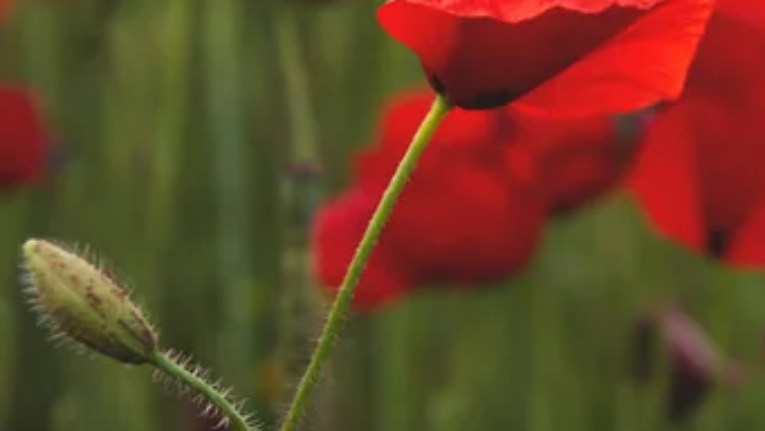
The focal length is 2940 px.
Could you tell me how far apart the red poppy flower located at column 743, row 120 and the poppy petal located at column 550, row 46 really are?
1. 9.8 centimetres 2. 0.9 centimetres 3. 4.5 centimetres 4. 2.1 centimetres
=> 1. 9.8 centimetres
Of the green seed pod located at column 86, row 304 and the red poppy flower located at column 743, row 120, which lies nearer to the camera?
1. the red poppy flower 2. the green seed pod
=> 2. the green seed pod
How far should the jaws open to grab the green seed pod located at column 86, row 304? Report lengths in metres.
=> 0.010 metres
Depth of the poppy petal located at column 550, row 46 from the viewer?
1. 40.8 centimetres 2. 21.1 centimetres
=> 1. 40.8 centimetres
